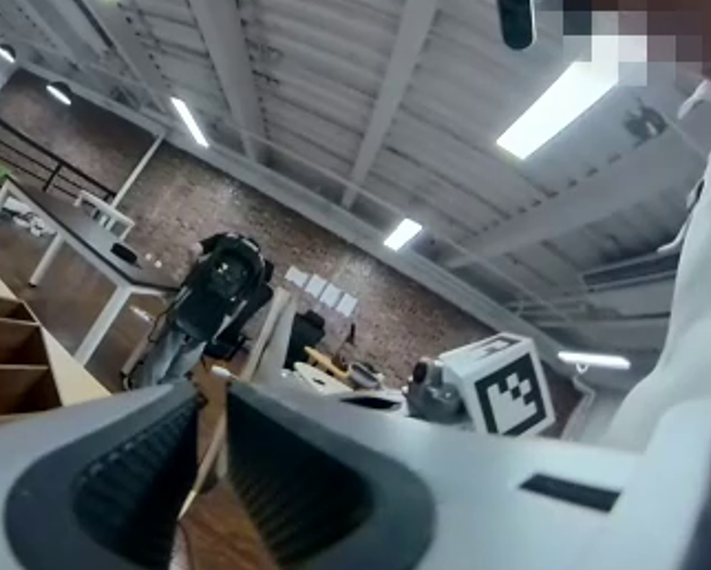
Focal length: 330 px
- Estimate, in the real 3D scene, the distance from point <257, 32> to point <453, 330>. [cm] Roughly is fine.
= 452
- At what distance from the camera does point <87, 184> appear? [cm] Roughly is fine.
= 366
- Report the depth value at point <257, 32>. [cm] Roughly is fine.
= 234
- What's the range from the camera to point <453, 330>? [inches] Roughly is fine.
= 201
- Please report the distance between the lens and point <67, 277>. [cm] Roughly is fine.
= 240
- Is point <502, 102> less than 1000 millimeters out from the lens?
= No.
